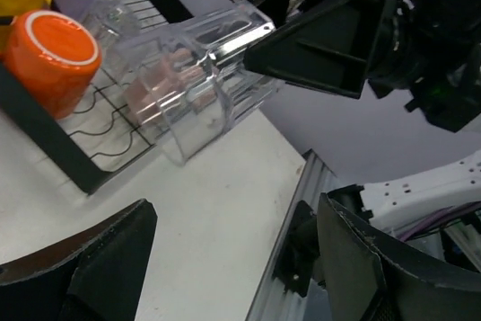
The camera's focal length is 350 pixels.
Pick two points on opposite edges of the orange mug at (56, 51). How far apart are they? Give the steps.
Actual size ~ 8.8 cm
Opposite edges: (22, 84), (82, 27)
Apparent size = sqrt((82 - 22)**2 + (84 - 27)**2) = 83 px
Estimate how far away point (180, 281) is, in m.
0.437
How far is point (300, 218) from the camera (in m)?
0.675
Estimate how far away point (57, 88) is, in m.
0.356
